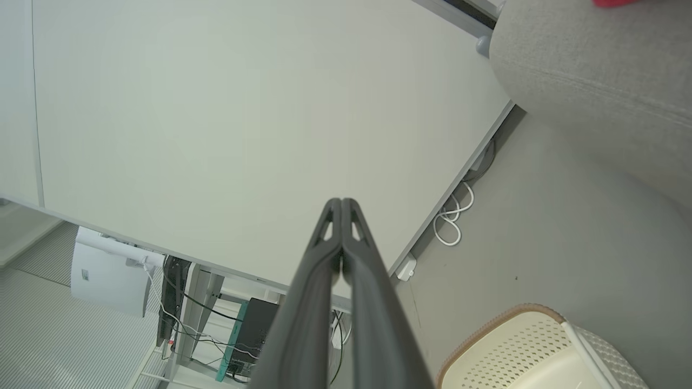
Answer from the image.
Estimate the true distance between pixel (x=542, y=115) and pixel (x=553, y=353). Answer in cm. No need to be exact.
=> Approx. 39 cm.
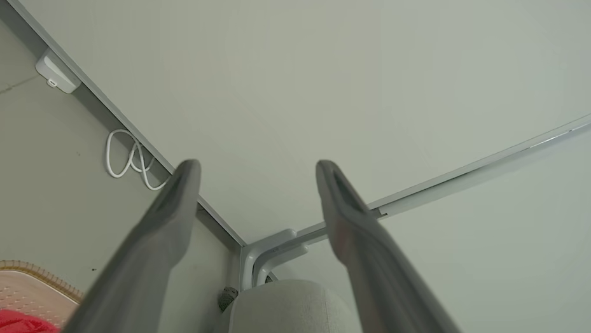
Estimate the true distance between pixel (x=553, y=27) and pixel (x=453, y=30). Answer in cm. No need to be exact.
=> Approx. 20 cm.
